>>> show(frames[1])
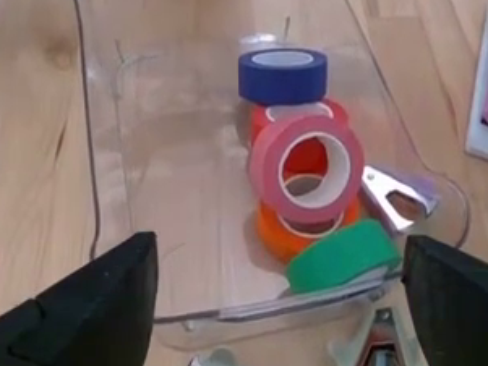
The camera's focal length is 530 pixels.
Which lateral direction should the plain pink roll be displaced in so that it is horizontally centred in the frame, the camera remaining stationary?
left
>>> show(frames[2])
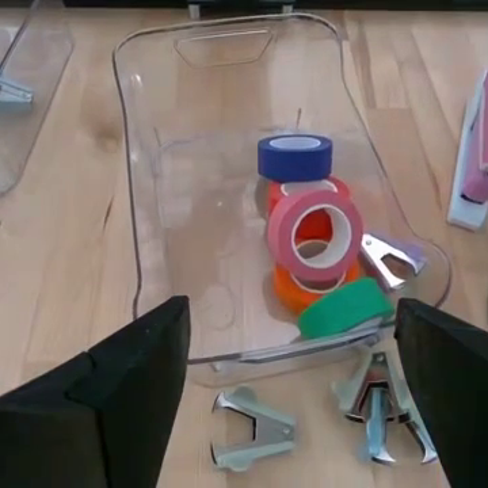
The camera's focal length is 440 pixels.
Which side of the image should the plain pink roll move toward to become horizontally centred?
left
